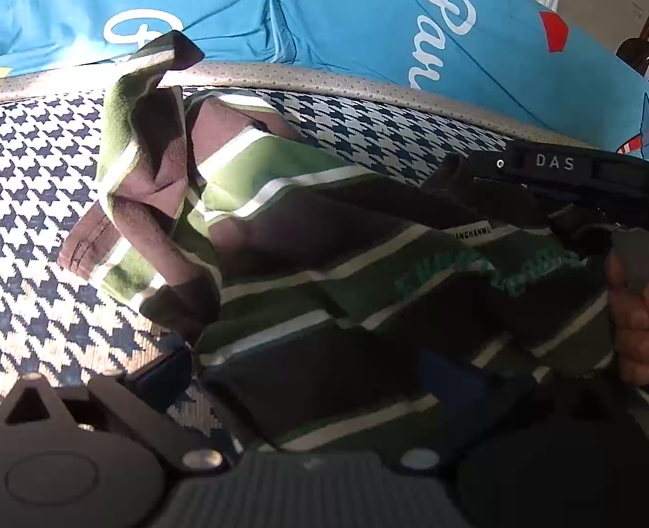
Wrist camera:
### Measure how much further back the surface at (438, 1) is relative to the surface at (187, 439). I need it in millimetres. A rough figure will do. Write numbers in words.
Two hundred twenty-nine millimetres.

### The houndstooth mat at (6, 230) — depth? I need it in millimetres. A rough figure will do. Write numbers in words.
One hundred sixty millimetres.

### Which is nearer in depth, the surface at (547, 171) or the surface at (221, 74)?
The surface at (547, 171).

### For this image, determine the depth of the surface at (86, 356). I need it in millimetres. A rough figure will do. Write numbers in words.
One hundred forty millimetres.

